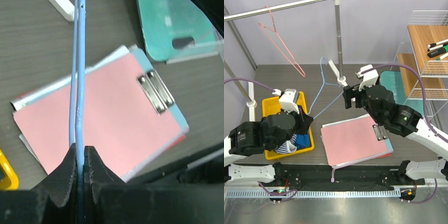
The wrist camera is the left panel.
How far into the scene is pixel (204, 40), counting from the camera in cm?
72.0cm
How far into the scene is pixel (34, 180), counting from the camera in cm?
44.6cm
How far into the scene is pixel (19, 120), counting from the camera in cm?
44.3cm
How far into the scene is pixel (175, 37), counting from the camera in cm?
66.3cm
